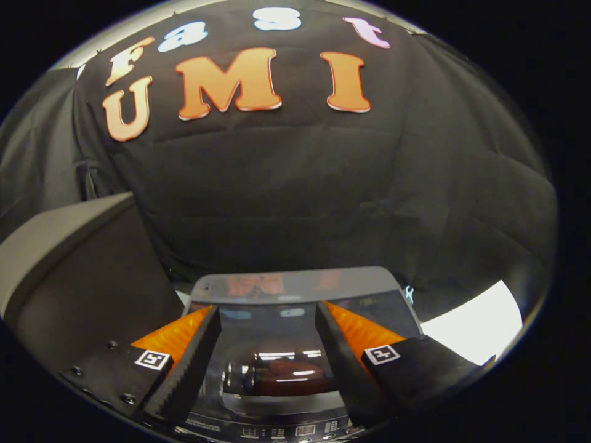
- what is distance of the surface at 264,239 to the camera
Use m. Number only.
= 0.845
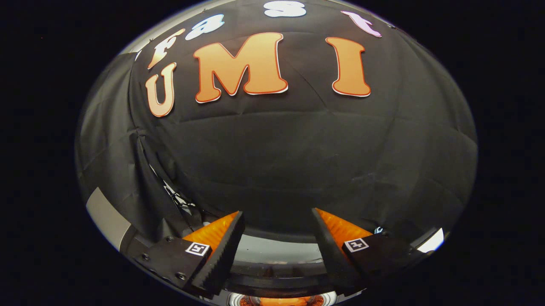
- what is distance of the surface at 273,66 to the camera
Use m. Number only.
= 0.378
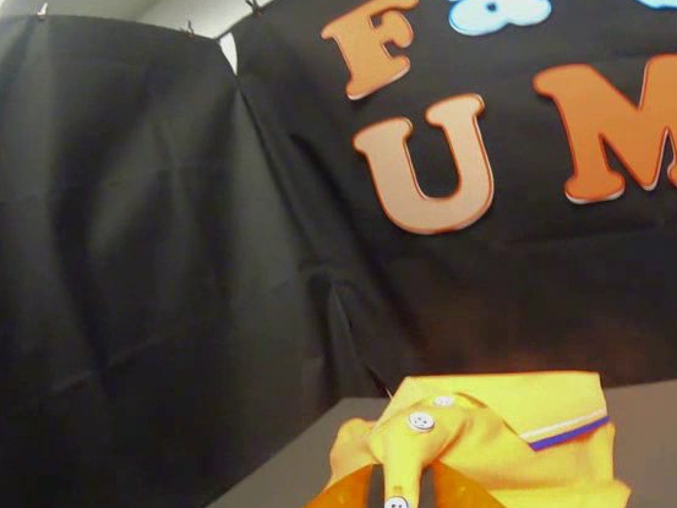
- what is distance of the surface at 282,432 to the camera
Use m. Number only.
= 0.926
